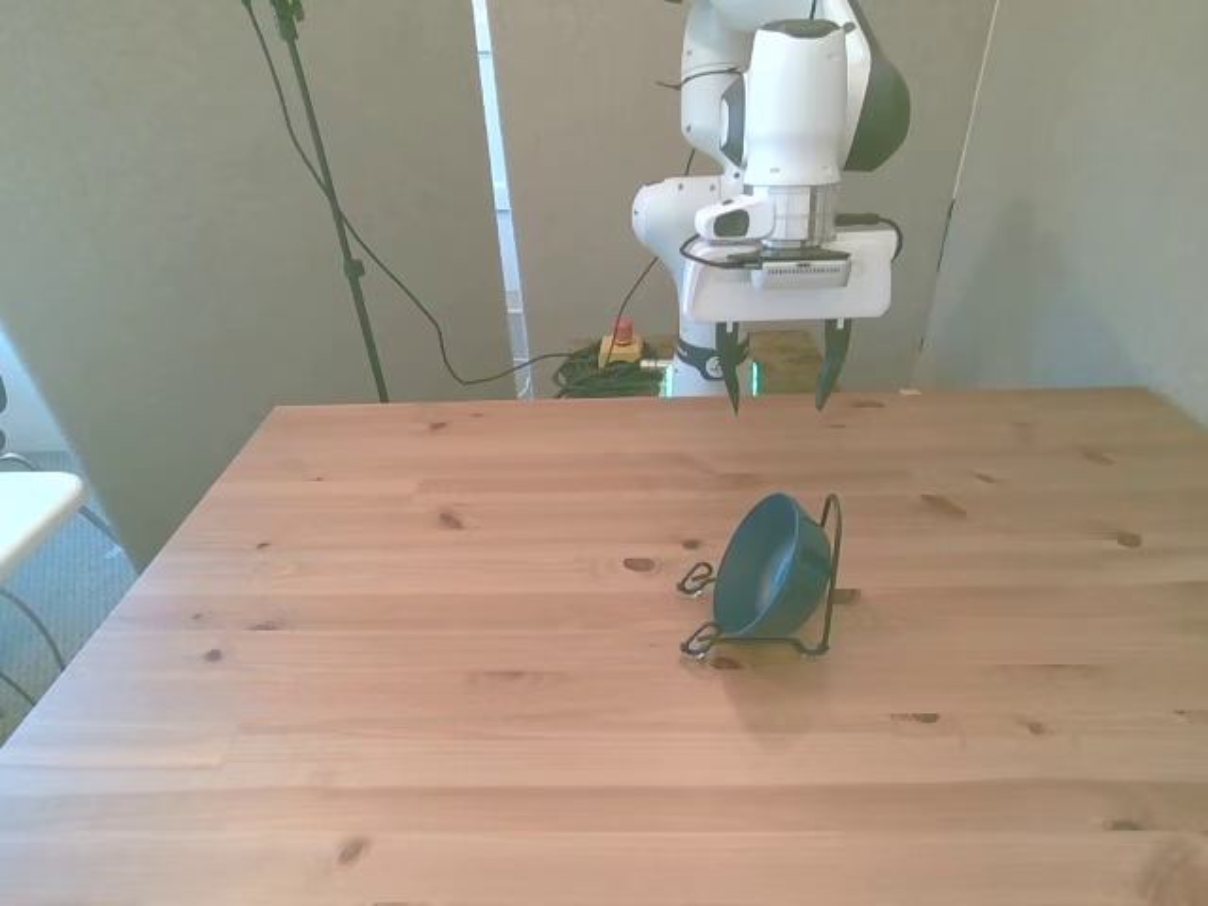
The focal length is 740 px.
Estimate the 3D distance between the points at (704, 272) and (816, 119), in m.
0.16
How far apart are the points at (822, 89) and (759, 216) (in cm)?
10.9
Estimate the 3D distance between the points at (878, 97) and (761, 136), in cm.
14.3
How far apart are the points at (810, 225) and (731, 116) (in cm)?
13.1
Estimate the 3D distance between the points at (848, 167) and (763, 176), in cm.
13.8
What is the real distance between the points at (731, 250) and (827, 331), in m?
0.13
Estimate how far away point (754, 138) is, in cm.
64.9
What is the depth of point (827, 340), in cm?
73.3
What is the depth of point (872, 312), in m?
0.71
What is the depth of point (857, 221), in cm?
69.1
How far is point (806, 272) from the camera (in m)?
0.70
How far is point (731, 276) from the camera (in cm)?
70.4
